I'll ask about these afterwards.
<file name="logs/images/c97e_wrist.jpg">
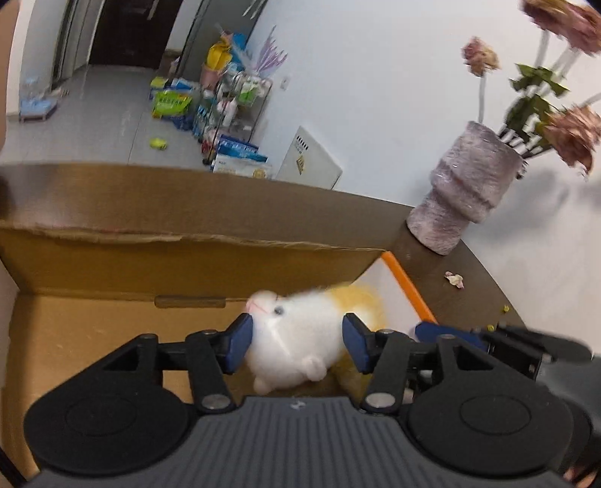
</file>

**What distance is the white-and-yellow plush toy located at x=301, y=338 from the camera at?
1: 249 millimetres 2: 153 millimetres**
2

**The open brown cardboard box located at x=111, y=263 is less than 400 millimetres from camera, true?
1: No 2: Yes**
2

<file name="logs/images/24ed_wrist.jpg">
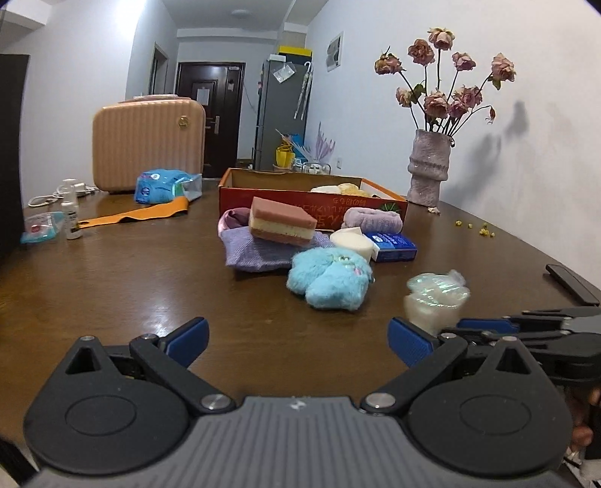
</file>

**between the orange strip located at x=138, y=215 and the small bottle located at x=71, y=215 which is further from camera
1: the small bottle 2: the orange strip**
2

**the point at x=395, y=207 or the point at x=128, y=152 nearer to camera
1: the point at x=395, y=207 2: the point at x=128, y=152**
1

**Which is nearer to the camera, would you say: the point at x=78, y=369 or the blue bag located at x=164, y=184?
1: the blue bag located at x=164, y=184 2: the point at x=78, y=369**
2

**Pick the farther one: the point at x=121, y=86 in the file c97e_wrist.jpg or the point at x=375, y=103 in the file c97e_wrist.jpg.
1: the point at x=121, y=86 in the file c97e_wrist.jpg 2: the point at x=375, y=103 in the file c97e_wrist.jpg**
1

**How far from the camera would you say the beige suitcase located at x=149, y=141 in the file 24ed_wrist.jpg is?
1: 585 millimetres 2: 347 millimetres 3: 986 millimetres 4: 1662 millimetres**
1

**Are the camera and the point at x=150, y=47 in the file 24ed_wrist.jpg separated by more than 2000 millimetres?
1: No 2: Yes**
2

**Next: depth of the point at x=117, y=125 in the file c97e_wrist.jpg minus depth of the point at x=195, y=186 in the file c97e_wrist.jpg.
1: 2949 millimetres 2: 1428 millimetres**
2

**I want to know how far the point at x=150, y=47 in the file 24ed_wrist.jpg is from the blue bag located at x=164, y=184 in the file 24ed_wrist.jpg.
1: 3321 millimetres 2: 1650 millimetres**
1

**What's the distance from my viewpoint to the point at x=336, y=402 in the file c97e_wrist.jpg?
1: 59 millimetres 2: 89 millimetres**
1

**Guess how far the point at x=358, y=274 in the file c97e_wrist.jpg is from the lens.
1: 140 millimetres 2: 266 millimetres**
2

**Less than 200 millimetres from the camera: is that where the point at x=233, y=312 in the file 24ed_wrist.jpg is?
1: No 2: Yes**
1

